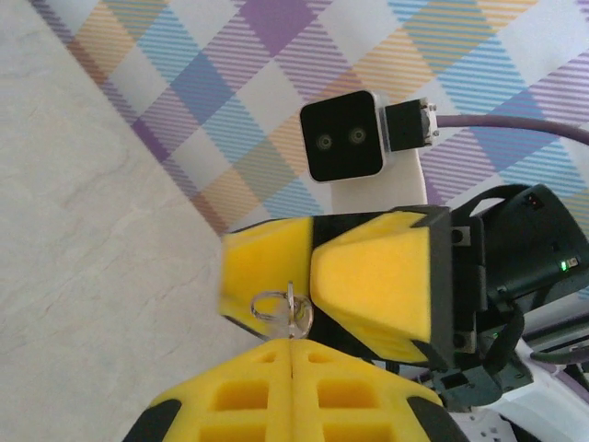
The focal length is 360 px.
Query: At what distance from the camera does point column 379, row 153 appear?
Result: around 17.7 centimetres
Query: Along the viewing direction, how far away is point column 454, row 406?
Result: around 25.8 centimetres
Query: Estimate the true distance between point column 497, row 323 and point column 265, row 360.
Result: around 21.1 centimetres
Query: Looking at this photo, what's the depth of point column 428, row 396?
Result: around 6.3 centimetres
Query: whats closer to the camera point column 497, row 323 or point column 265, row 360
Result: point column 265, row 360
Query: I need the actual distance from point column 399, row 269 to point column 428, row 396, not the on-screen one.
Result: around 4.3 centimetres
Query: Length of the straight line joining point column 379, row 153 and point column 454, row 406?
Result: around 20.0 centimetres
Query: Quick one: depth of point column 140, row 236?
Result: around 50.6 centimetres
